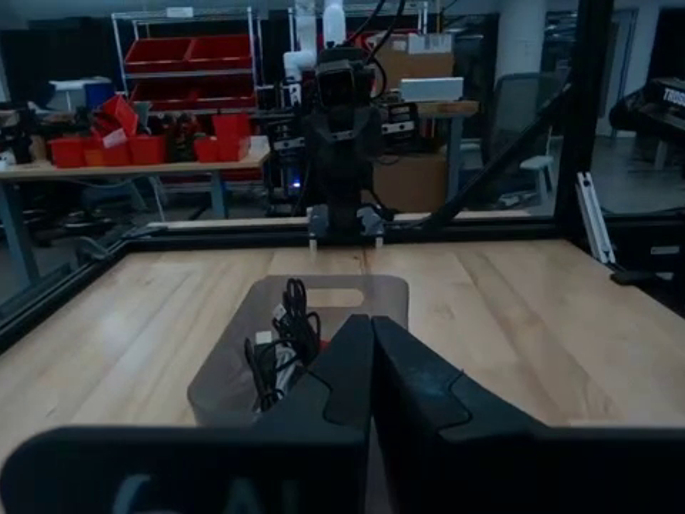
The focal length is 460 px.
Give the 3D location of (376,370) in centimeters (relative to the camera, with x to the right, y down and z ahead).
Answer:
(0.6, 2.1, 8.5)

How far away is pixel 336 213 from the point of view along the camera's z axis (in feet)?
2.510

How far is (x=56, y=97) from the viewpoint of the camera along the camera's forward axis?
15.210 feet

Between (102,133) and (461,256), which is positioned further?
(102,133)

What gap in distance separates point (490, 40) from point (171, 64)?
327.7cm

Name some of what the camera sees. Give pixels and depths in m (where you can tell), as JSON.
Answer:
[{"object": "USB-C cables", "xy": [281, 343]}, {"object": "grey tray", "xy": [346, 290], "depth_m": 0.591}]

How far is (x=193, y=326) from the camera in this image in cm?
53.3

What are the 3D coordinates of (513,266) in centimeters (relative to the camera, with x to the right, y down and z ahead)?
(24.6, 1.4, 67.3)

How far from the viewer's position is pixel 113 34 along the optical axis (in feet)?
16.121

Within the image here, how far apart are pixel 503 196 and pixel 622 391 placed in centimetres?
256.2

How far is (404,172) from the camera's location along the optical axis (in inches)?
94.38

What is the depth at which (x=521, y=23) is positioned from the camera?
4412 mm

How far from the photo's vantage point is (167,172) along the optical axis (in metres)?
2.298

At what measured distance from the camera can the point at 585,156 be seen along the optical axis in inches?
28.62

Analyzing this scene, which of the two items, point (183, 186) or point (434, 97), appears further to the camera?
point (183, 186)

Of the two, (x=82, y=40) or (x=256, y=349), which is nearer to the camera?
(x=256, y=349)

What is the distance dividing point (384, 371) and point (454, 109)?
96.75 inches

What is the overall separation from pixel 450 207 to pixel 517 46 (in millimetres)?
4416
